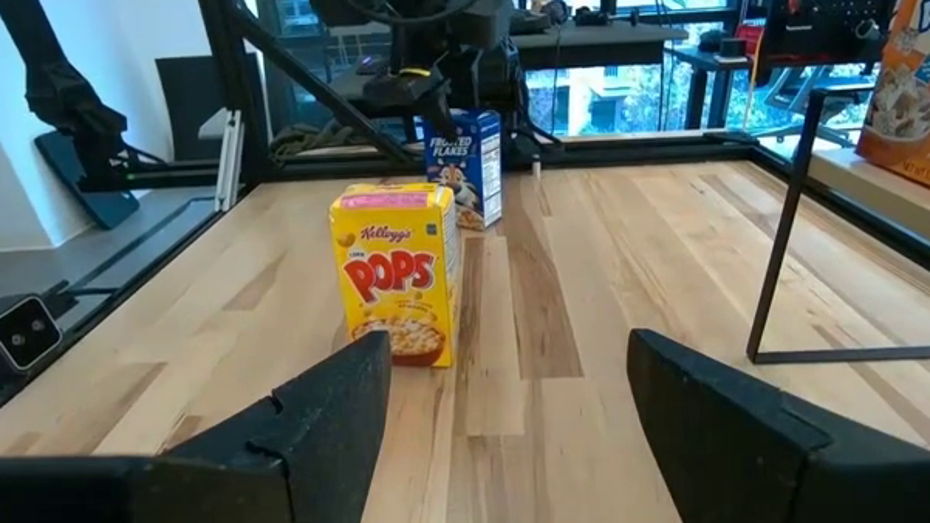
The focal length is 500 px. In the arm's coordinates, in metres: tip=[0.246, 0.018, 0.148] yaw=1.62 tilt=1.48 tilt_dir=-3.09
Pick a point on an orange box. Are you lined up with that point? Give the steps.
Orange box: pixel (907, 136)
Where the gripper would land, going straight down: below the picture
Error right in the picture ≈ 0.192 m
Error up in the picture ≈ 0.140 m
Picture right, in the arm's axes = (cos(yaw), sin(yaw)) = (cos(1.62), sin(1.62)) = (-0.049, 0.999)
Picture up, in the arm's axes = (-sin(yaw), cos(yaw)) = (-0.999, -0.049)
Move = error right × picture right + error up × picture up = 0.192 × (-0.049, 0.999) + 0.140 × (-0.999, -0.049) = (-0.149, 0.185) m
New position = tip + move = (0.246, 0.018) + (-0.149, 0.185) = (0.097, 0.203) m
Distance to move = √((-0.149)² + 0.185²) = 0.238 m
Lined up (within 0.02 m)? 0.238 ≥ 0.02, so no
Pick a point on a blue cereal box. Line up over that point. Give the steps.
Blue cereal box: pixel (463, 160)
Where the gripper would land, going straight down: below the picture
Error right in the picture ≈ -0.018 m
Error up in the picture ≈ 0.440 m
Picture right, in the arm's axes = (cos(yaw), sin(yaw)) = (cos(1.62), sin(1.62)) = (-0.049, 0.999)
Picture up, in the arm's axes = (-sin(yaw), cos(yaw)) = (-0.999, -0.049)
Move = error right × picture right + error up × picture up = -0.018 × (-0.049, 0.999) + 0.440 × (-0.999, -0.049) = (-0.439, -0.040) m
New position = tip + move = (0.246, 0.018) + (-0.439, -0.040) = (-0.193, -0.022) m
Distance to move = √((-0.439)² + (-0.040)²) = 0.441 m
Lined up to begin with (within 0.02 m)? 0.441 ≥ 0.02, so no
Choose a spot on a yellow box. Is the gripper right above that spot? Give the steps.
Yellow box: pixel (393, 232)
Where the gripper would land, going straight down: below the picture
Error right in the picture ≈ -0.059 m
Error up in the picture ≈ 0.203 m
Picture right, in the arm's axes = (cos(yaw), sin(yaw)) = (cos(1.62), sin(1.62)) = (-0.049, 0.999)
Picture up, in the arm's axes = (-sin(yaw), cos(yaw)) = (-0.999, -0.049)
Move = error right × picture right + error up × picture up = -0.059 × (-0.049, 0.999) + 0.203 × (-0.999, -0.049) = (-0.200, -0.069) m
New position = tip + move = (0.246, 0.018) + (-0.200, -0.069) = (0.046, -0.051) m
Distance to move = √((-0.200)² + (-0.069)²) = 0.212 m
Lined up (within 0.02 m)? 0.212 ≥ 0.02, so no
